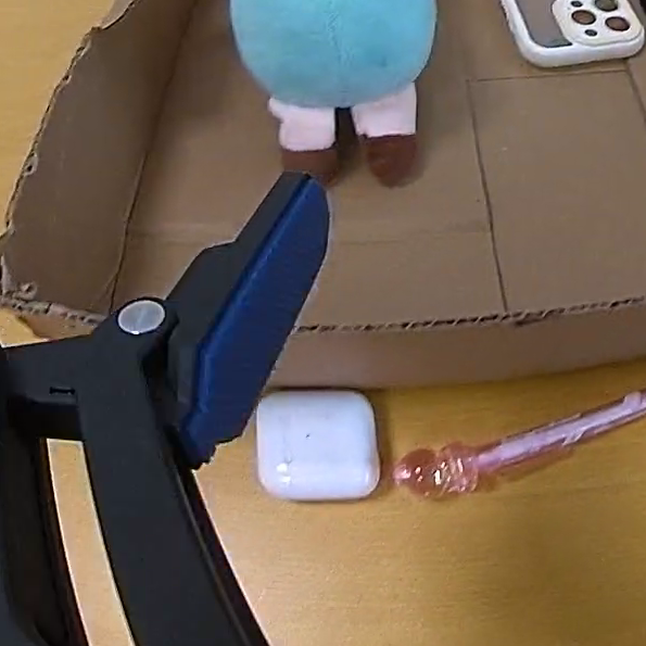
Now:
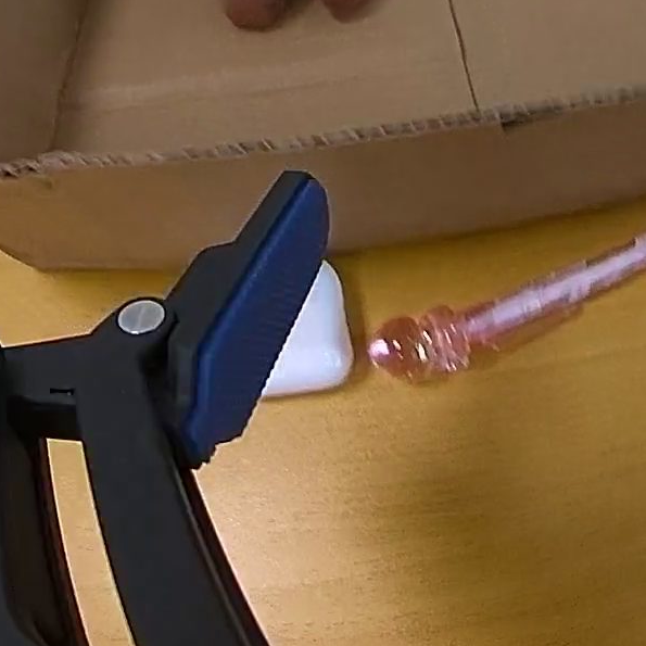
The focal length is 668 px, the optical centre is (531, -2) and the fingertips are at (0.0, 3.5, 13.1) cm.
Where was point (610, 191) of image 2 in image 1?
[610, 356]
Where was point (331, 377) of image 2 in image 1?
[359, 489]
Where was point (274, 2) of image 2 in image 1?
[327, 166]
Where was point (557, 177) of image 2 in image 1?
[561, 352]
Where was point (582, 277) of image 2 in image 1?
[576, 426]
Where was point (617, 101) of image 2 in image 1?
[609, 307]
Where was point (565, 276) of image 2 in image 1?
[562, 424]
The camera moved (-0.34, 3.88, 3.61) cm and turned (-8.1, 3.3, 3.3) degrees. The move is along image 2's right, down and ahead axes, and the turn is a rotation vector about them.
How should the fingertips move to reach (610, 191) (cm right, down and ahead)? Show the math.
Same point in image 1: (610, 356)
Lens distortion: too large to triangulate
Depth by eye ≈ 20.4 cm
Right of the camera ≈ 2.5 cm
Down from the camera ≈ 6.1 cm
From the fingertips = (right, down, depth) − fingertips = (2.5, 6.1, 20.4) − (0.0, 3.5, 13.1) = (2.5, 2.6, 7.3) cm
If I closed now, would that point be between the fingertips? no
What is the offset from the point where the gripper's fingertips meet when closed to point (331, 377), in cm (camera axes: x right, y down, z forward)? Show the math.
Same point in image 1: (359, 489)
Lens distortion: too large to triangulate
Depth by eye ≈ 15.9 cm
Right of the camera ≈ -5.6 cm
Down from the camera ≈ 10.6 cm
From the fingertips = (right, down, depth) − fingertips = (-5.6, 10.6, 15.9) − (0.0, 3.5, 13.1) = (-5.6, 7.1, 2.8) cm
If I closed now, would that point be between the fingertips? no
